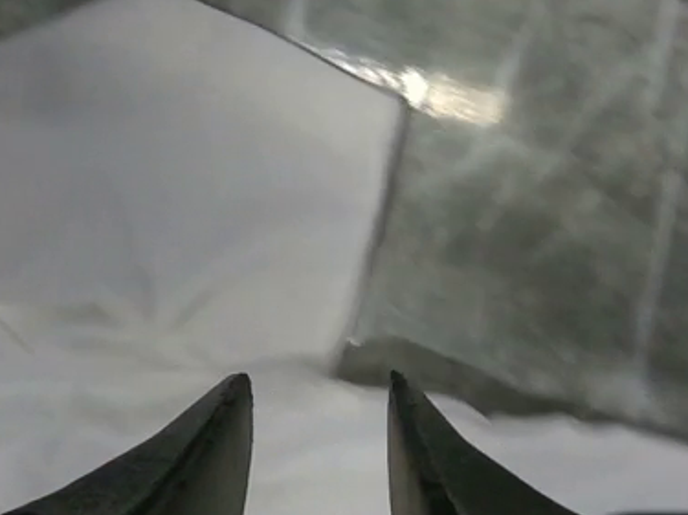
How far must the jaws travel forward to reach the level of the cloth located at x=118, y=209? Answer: Close to 94 mm.
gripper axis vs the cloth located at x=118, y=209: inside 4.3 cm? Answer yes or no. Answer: no
